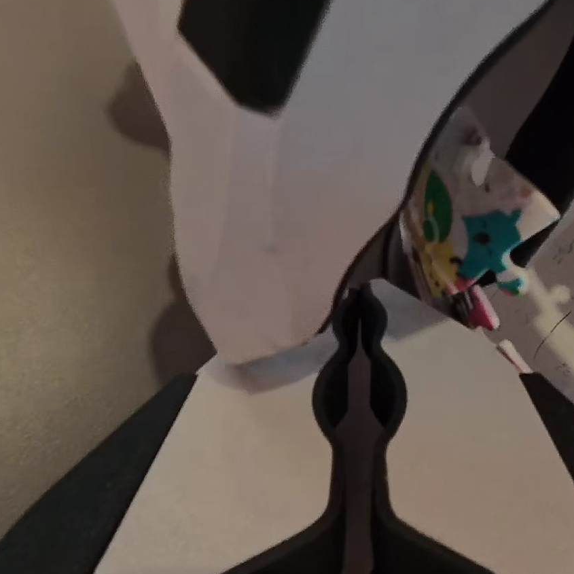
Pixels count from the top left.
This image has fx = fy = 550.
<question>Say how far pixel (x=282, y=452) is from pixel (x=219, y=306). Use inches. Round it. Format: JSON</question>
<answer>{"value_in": 1}</answer>
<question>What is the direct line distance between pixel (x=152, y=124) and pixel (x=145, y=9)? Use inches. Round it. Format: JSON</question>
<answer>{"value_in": 4}</answer>
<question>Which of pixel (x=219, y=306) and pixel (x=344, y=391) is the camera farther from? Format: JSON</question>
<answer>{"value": "pixel (x=344, y=391)"}</answer>
